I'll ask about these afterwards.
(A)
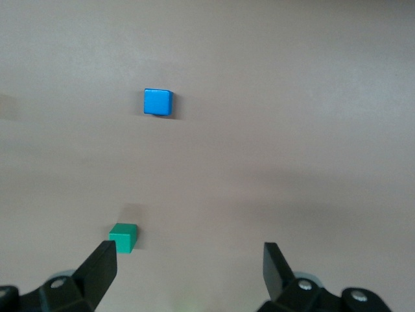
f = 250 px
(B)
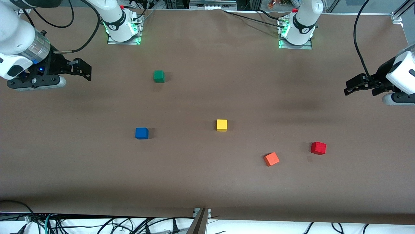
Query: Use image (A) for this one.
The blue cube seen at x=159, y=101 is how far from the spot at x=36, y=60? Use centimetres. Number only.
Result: 28.3
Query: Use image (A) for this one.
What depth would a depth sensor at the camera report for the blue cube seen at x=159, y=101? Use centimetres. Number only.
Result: 50.0
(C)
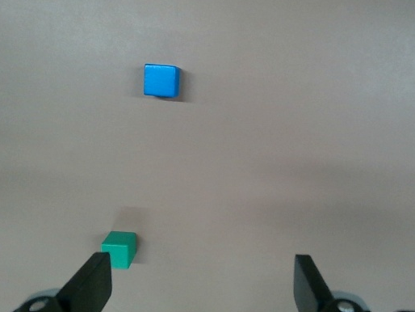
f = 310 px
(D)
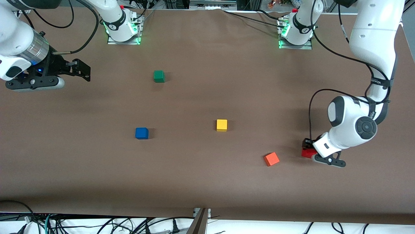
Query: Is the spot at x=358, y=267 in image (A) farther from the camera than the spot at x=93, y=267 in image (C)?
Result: yep
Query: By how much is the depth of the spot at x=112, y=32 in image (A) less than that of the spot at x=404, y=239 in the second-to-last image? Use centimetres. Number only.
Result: 7.9
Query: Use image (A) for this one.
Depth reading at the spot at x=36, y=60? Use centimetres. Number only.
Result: 52.6
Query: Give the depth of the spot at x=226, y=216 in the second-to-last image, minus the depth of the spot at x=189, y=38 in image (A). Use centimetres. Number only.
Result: 8.2
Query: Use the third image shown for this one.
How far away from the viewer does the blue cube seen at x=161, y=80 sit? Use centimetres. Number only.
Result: 50.2
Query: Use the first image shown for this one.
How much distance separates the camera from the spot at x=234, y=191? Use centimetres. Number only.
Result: 59.0
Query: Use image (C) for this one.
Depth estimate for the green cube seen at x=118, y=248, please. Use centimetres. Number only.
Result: 57.6
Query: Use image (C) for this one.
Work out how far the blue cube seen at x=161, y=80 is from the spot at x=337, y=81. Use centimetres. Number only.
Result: 30.5
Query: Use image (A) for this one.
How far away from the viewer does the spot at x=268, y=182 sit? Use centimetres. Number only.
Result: 58.7
